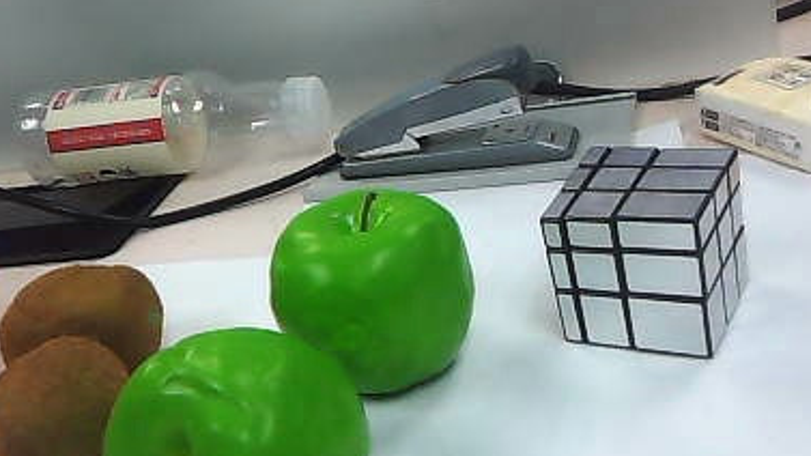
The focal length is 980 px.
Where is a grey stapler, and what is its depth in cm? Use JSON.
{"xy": [491, 112], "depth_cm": 52.3}
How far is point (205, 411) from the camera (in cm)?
27.7
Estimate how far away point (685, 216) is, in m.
0.330
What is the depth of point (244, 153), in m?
0.626
